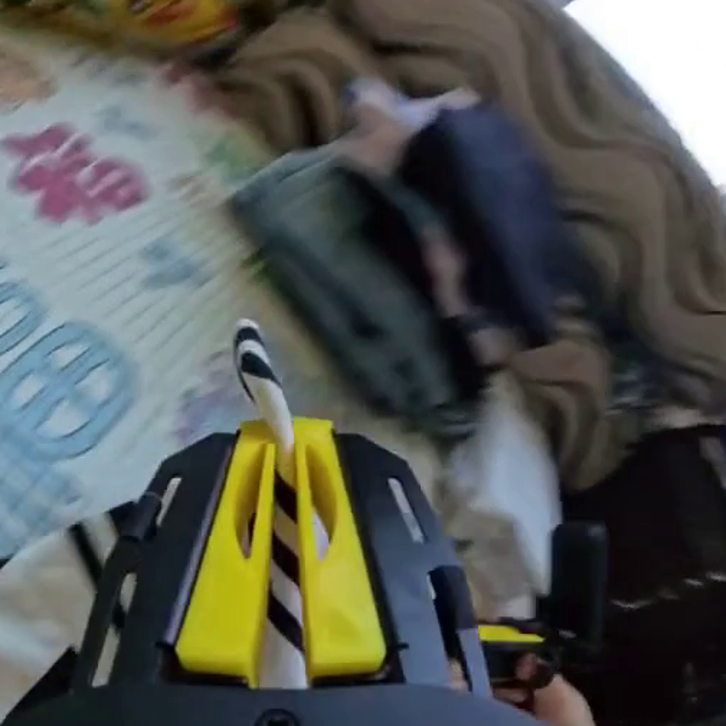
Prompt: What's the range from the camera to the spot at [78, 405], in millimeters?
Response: 251 mm

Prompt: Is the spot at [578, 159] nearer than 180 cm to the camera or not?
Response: Yes

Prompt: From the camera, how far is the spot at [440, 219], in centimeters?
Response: 48.9 cm

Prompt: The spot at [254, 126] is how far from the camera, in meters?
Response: 0.736 m

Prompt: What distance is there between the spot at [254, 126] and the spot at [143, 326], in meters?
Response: 0.605 m

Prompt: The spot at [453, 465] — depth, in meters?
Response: 0.600 m

